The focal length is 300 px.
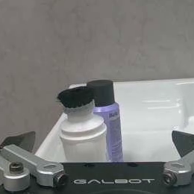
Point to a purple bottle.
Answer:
[108,125]

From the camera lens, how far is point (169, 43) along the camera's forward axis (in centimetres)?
53.0

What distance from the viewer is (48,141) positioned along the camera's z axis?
1.322ft

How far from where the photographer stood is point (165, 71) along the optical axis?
54.6 centimetres

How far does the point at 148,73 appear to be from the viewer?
1.804 ft

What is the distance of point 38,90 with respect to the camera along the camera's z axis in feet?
1.919

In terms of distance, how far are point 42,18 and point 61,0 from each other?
0.162ft

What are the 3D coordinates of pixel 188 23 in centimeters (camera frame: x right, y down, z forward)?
(16.3, -13.1, 51.6)

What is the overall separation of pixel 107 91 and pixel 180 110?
0.710 ft

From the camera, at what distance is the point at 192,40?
0.523m

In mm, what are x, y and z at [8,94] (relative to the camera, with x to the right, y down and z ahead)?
(-180, -6, 595)

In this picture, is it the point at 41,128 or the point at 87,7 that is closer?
the point at 87,7

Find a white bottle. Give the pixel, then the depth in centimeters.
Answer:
(82, 136), 28.9 centimeters

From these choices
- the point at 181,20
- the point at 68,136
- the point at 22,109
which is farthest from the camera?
the point at 22,109

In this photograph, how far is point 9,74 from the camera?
582 millimetres

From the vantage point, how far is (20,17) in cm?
54.5

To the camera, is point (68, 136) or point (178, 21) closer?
point (68, 136)

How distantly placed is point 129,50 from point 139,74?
49mm
